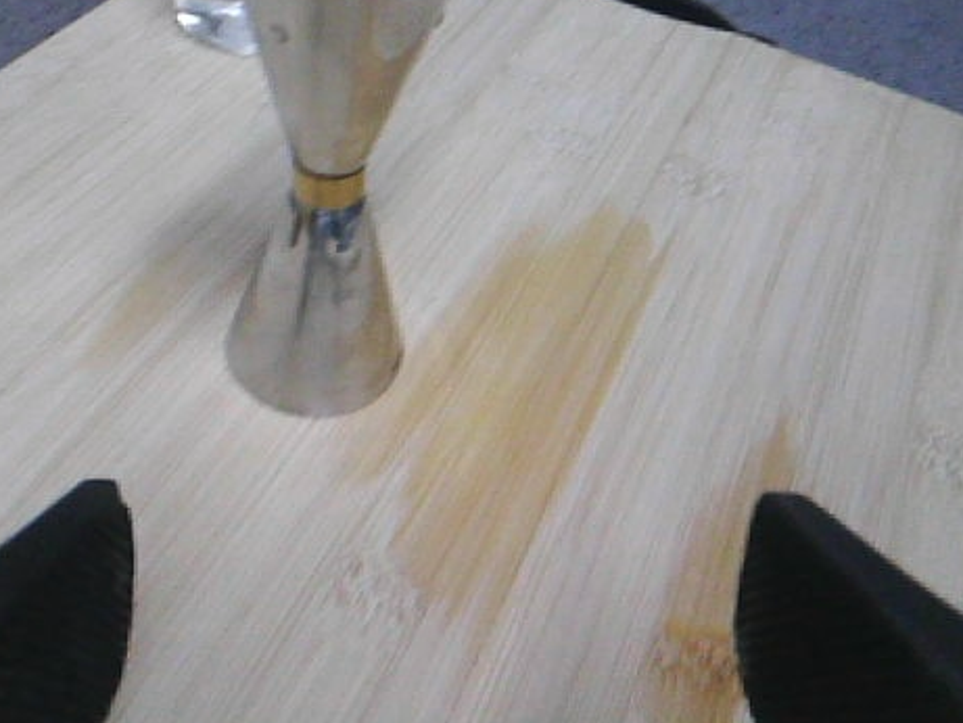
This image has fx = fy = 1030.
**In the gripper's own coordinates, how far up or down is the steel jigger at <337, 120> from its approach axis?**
up by 0.032 metres

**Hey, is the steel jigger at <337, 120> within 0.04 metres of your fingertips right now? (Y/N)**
N

